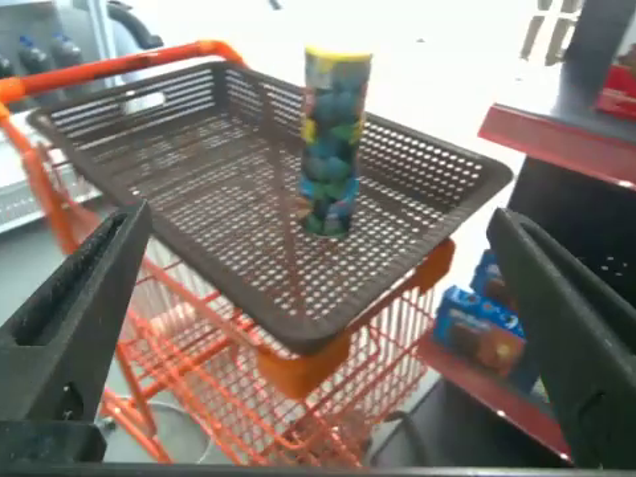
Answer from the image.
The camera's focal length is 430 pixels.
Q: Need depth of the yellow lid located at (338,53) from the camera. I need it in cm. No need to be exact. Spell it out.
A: Thirty-six centimetres.
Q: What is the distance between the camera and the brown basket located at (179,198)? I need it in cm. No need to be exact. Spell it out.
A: Fifty-four centimetres.
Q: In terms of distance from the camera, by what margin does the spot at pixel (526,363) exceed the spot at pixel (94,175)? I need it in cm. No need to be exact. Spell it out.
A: Twenty-three centimetres.
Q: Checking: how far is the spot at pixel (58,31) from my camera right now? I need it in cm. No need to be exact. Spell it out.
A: One hundred twenty-six centimetres.
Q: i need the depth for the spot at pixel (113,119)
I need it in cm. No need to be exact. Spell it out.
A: Fifty-nine centimetres.
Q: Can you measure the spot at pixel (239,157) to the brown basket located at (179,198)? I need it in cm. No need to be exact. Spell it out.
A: Eleven centimetres.
